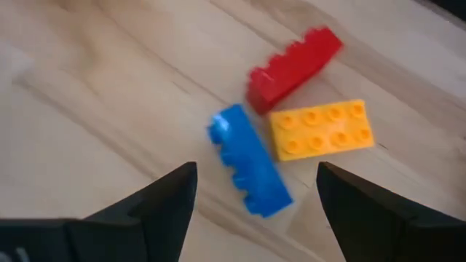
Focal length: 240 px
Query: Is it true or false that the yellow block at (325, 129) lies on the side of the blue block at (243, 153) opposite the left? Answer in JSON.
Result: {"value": "true"}
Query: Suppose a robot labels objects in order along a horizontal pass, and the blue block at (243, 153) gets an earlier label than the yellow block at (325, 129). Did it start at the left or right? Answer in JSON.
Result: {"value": "left"}
